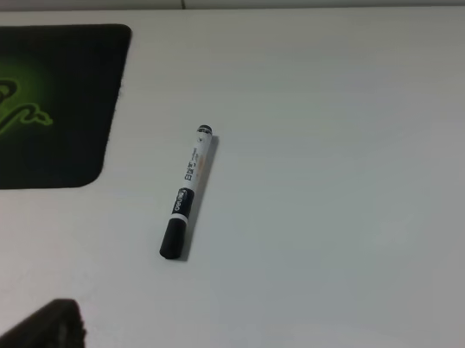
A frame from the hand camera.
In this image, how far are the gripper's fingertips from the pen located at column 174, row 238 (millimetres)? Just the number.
305
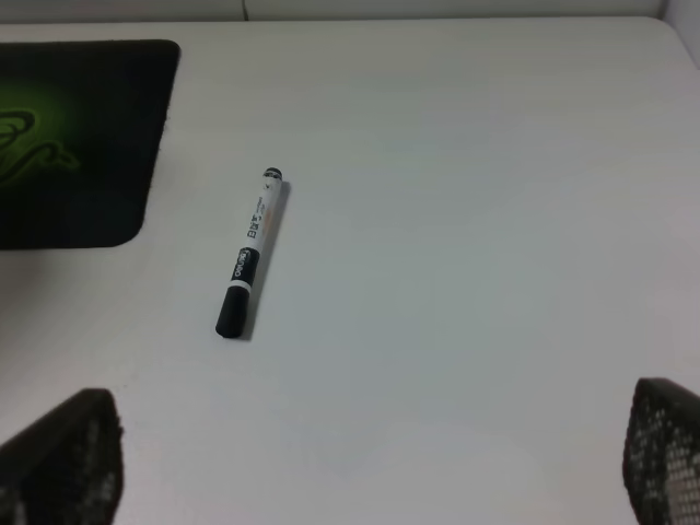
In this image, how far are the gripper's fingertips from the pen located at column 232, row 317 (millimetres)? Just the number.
303
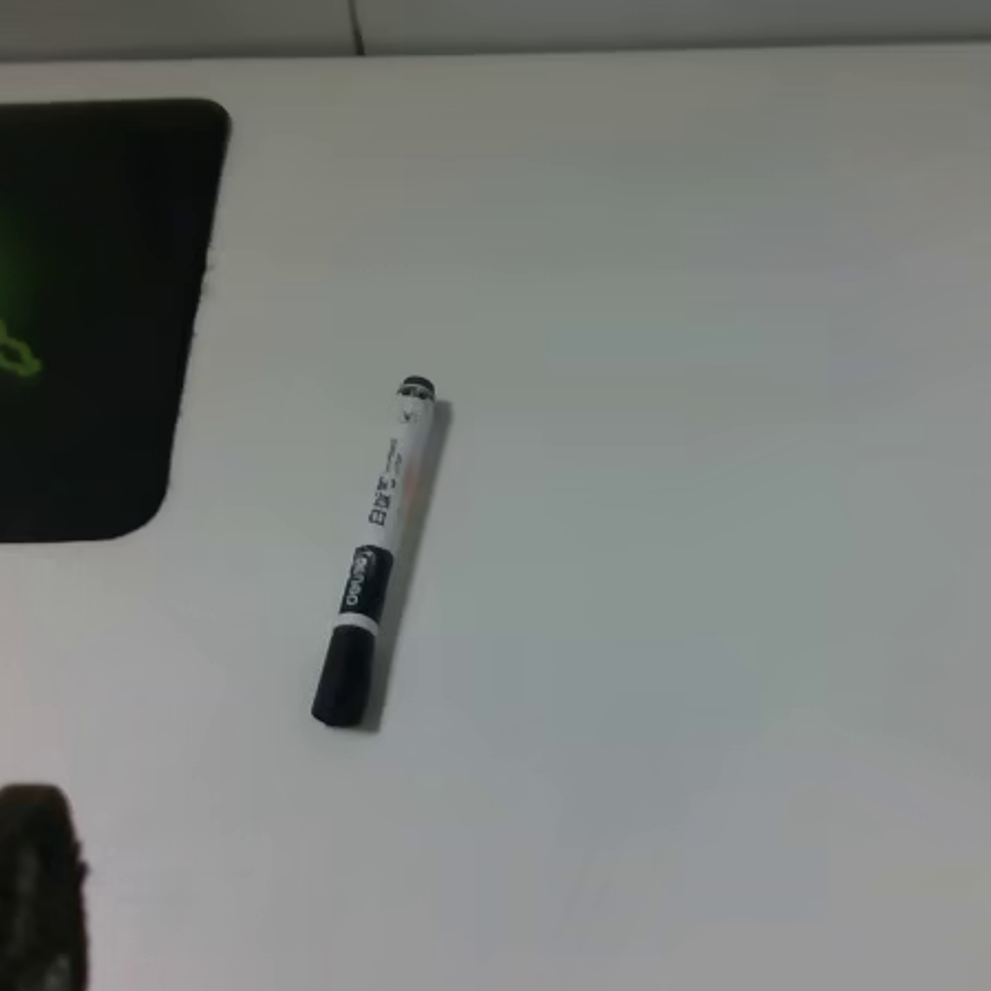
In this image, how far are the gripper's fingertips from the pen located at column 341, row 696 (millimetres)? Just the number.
320
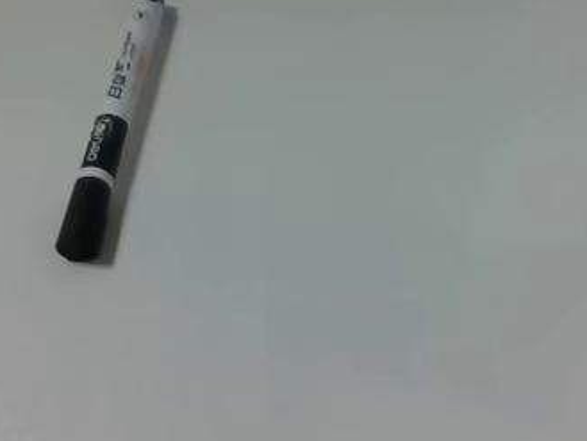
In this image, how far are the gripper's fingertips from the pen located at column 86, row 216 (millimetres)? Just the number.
305
